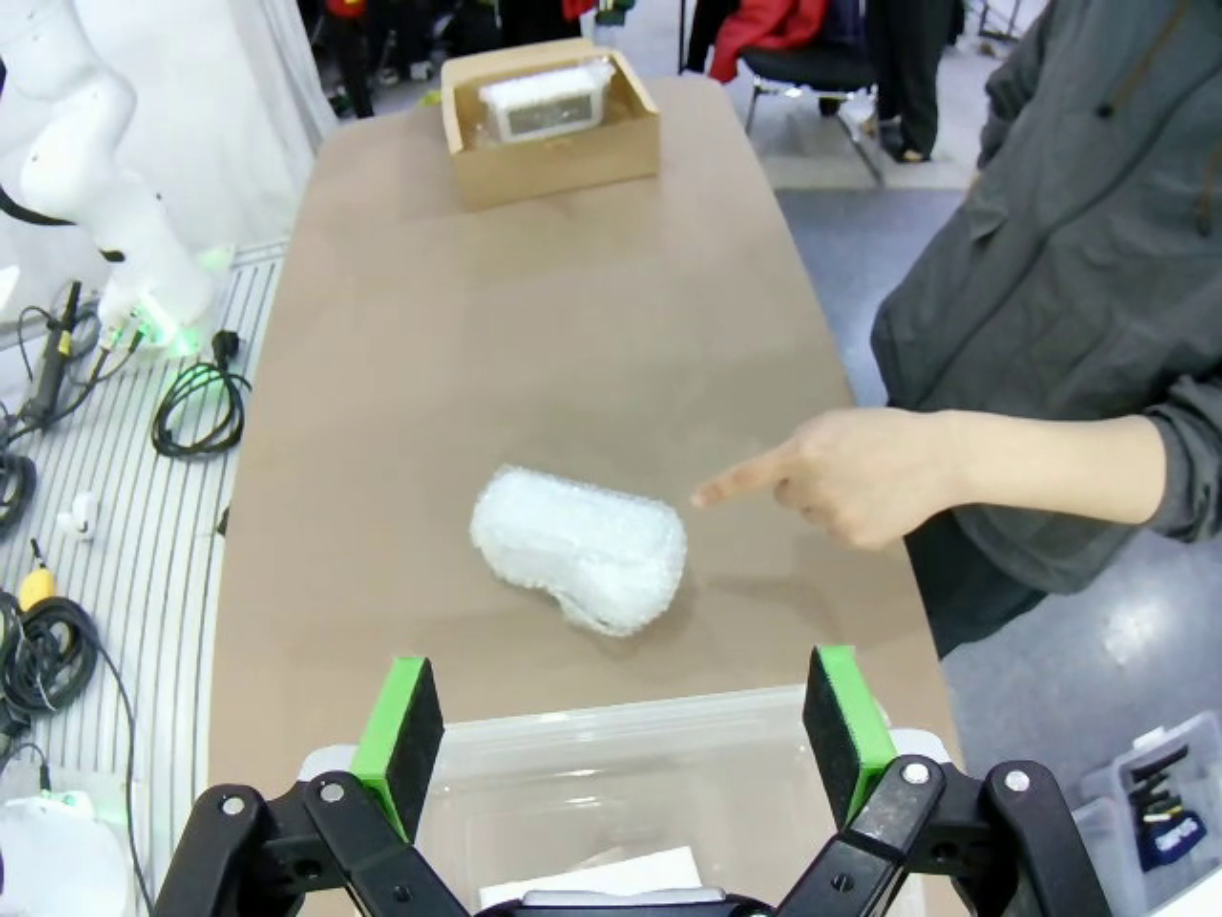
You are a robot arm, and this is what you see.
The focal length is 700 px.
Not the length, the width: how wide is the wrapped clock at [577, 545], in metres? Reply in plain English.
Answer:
The breadth of the wrapped clock at [577, 545] is about 0.092 metres.
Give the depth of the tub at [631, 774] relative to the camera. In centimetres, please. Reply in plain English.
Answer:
In this image, the depth of the tub at [631, 774] is roughly 47.0 centimetres.
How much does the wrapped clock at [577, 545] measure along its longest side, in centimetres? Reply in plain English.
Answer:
Along its longest axis, the wrapped clock at [577, 545] measures 15.4 centimetres.
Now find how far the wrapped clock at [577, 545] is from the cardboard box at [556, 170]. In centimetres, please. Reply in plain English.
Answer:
A straight line from the cardboard box at [556, 170] to the wrapped clock at [577, 545] would be 49.7 centimetres long.
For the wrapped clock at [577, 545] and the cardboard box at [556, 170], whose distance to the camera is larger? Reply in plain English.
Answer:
Of the wrapped clock at [577, 545] and the cardboard box at [556, 170], the more distant from the viewpoint is the cardboard box.
